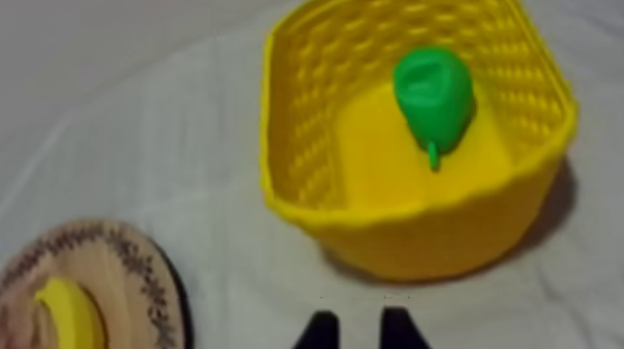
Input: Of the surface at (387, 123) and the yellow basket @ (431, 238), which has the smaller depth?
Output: The yellow basket @ (431, 238)
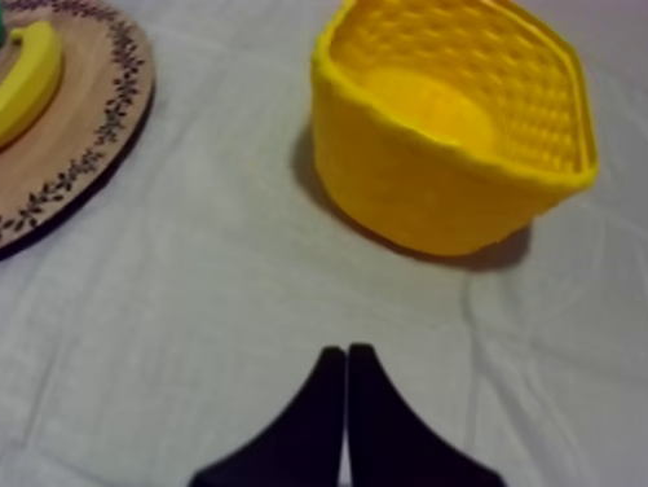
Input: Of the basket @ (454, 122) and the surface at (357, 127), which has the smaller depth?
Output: The surface at (357, 127)
